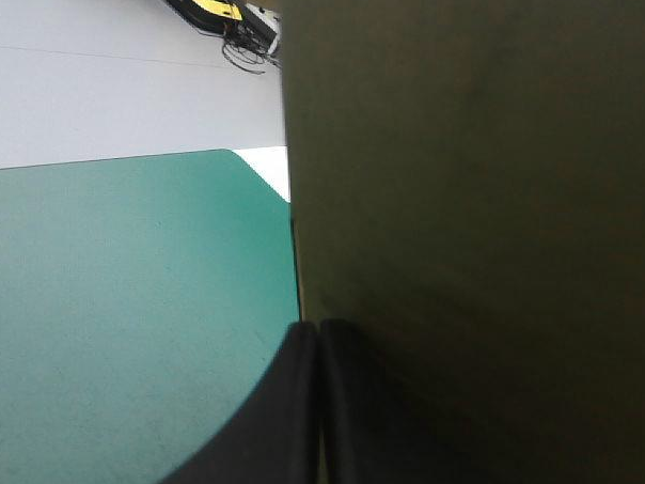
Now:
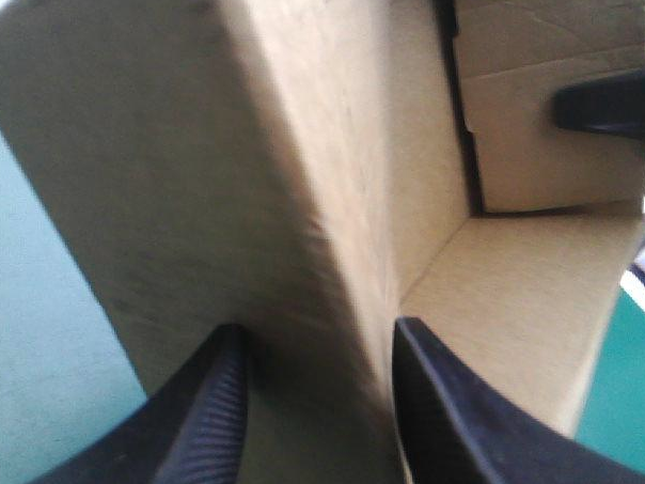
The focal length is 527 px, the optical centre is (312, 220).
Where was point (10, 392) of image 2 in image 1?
out of view
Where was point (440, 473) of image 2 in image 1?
on the gripper
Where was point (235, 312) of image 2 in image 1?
moved
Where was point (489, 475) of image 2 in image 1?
on the gripper
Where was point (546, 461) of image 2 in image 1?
on the gripper
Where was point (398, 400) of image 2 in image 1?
on the gripper
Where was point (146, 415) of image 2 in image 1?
on the gripper
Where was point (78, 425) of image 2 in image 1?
out of view
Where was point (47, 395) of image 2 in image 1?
out of view
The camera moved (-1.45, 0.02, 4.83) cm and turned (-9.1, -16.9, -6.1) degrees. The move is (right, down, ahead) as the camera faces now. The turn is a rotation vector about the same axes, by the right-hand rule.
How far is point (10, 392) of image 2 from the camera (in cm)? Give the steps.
In image 1: out of view, so can't triangulate
Estimated depth: about 37.0 cm
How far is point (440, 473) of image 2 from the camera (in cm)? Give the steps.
In image 1: it moves with the camera, so can't triangulate
Estimated depth: about 8.3 cm
